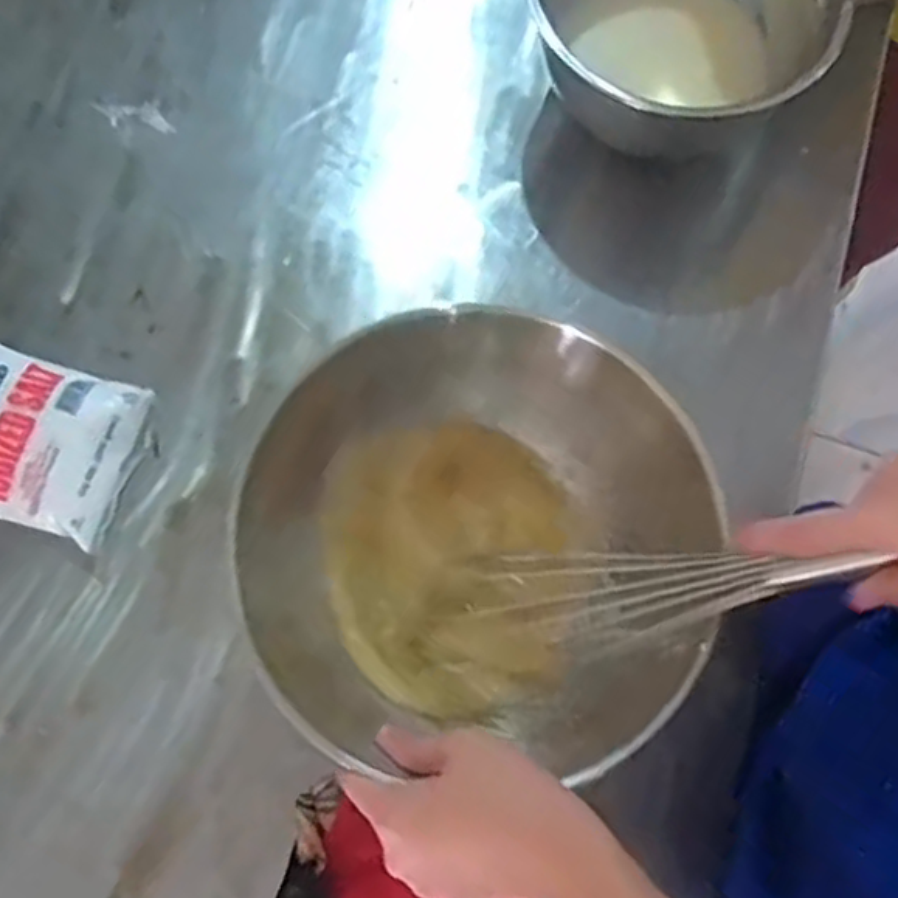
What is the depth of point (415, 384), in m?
0.44
